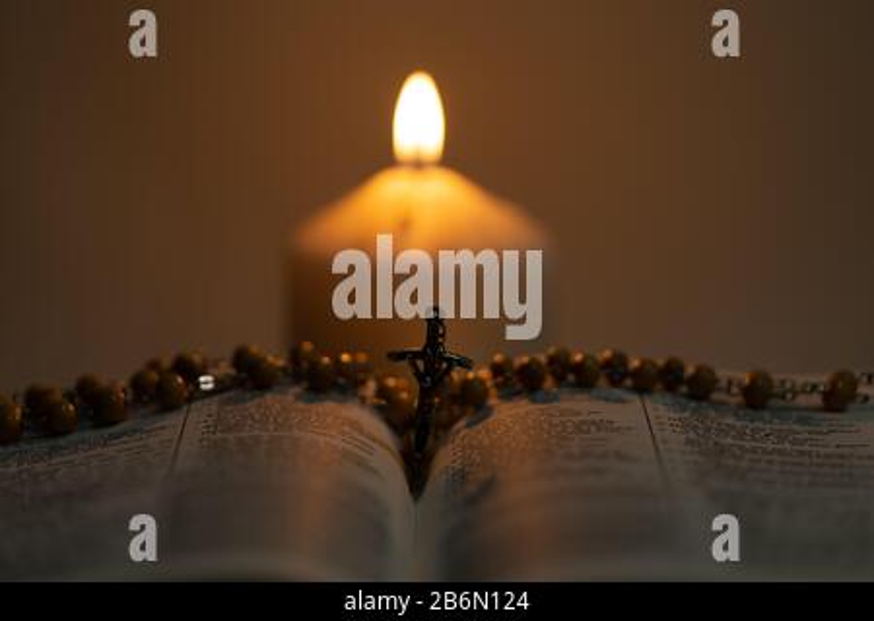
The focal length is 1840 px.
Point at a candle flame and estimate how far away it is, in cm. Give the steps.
Position in the image: (418, 121)
Opposite edges: (418, 163), (420, 72)
Size in pixels = √((420 − 418)² + (163 − 72)²) = 91 px
Real size ≈ 2.6 cm
Depth = focal length × real size / size in pixels = 1840 × 2.6 / 91 = 52.6 cm
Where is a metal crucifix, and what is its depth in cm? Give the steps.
Position in the image: (430, 373)
Opposite edges: (418, 455), (437, 307)
Size in pixels = √((437 − 418)² + (455 − 307)²) = 149 px
Real size ≈ 3.9 cm
Depth = focal length × real size / size in pixels = 1840 × 3.9 / 149 = 48.2 cm
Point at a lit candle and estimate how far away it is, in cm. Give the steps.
Position in the image: (412, 224)
Opposite edges: (327, 348), (443, 115)
Size in pixels = √((443 − 327)² + (348 − 115)²) = 260 px
Real size ≈ 7.2 cm
Depth = focal length × real size / size in pixels = 1840 × 7.2 / 260 = 51.0 cm
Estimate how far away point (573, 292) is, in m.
0.690
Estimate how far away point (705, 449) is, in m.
0.463
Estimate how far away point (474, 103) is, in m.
0.663
